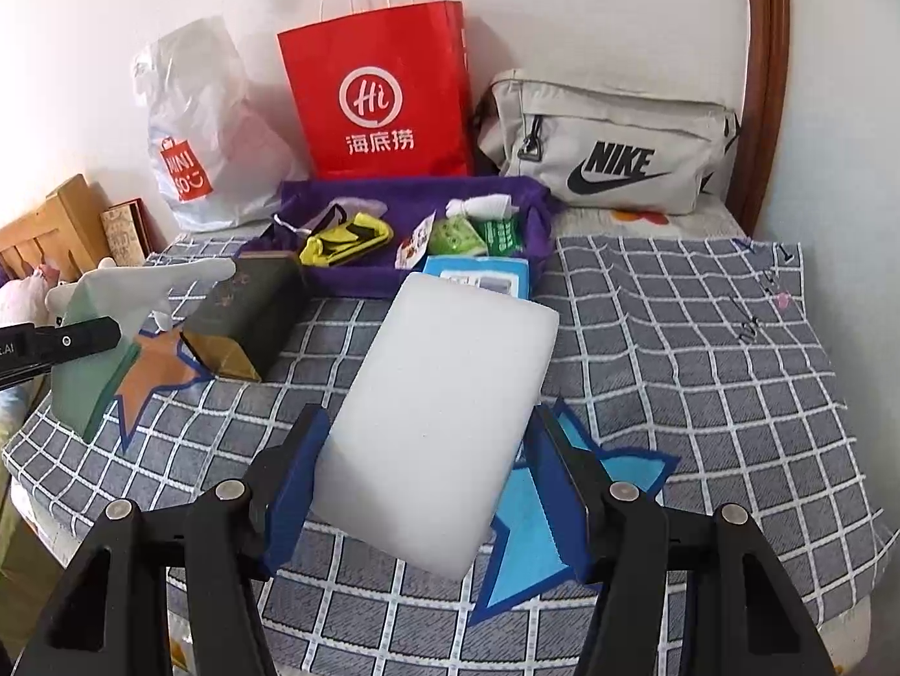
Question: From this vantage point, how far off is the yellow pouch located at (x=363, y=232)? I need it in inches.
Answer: 17.7

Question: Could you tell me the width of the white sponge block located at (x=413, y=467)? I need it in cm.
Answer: 4.9

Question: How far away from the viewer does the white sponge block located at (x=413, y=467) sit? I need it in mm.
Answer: 98

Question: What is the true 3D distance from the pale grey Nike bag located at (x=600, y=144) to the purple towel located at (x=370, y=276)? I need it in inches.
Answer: 12.7

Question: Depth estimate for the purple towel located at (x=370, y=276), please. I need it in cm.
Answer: 38.0

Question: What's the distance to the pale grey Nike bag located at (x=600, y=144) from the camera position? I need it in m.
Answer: 0.430

